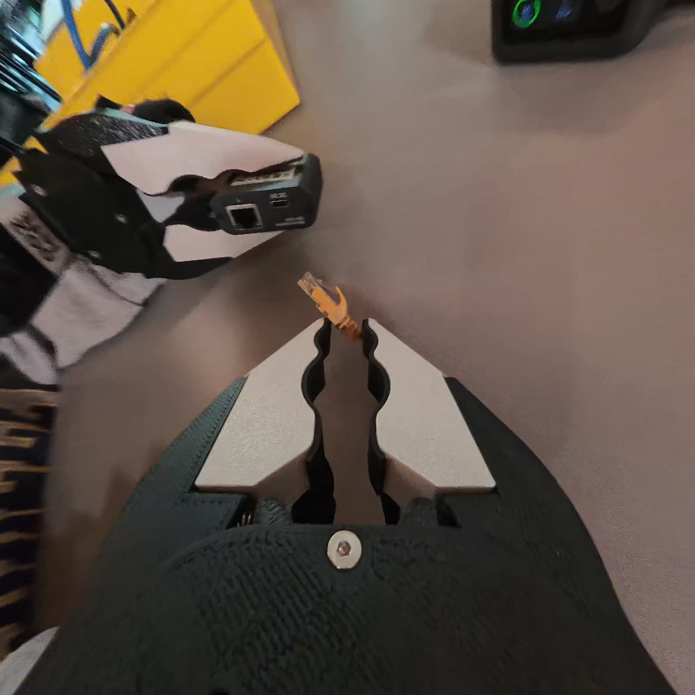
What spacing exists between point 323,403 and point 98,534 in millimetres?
231

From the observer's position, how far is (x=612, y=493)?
110mm

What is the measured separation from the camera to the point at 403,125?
20.4 centimetres

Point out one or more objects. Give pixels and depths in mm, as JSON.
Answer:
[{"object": "yellow box", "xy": [210, 56], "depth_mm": 213}, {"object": "lit screen", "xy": [564, 26], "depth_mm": 148}, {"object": "switch", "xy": [267, 199], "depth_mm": 144}, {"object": "open port", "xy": [244, 218], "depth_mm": 152}]

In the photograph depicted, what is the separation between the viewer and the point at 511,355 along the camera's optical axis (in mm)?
138

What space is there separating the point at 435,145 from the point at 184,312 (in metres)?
0.237

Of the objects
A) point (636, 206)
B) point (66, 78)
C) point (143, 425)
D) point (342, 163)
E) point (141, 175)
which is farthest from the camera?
point (66, 78)

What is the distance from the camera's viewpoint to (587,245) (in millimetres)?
135

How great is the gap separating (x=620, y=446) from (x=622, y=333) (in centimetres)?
4.5

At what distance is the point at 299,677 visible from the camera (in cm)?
3.8

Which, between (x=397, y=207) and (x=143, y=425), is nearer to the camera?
(x=397, y=207)

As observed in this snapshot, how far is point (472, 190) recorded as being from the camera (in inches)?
6.62

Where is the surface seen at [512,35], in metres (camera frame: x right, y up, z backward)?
(0.092, 0.174, -0.163)

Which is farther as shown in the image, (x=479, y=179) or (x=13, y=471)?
(x=13, y=471)

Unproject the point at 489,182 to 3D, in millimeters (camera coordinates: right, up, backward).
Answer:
(80, 93, -165)

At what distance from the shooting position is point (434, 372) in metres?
0.098

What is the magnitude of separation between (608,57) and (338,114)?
171 millimetres

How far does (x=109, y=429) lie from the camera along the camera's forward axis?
0.267 m
